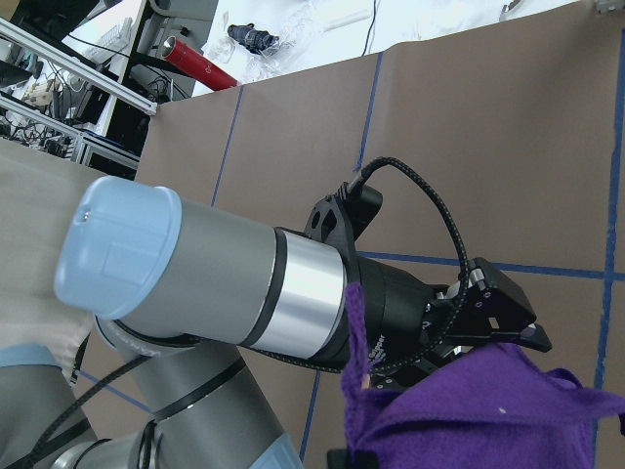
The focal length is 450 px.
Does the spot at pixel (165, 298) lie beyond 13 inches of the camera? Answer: no
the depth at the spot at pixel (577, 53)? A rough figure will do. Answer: approx. 65 centimetres
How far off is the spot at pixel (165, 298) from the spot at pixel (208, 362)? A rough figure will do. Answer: approx. 9 centimetres
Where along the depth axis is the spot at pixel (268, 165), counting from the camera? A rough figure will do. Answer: approx. 100 centimetres
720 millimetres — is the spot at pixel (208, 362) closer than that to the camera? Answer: yes
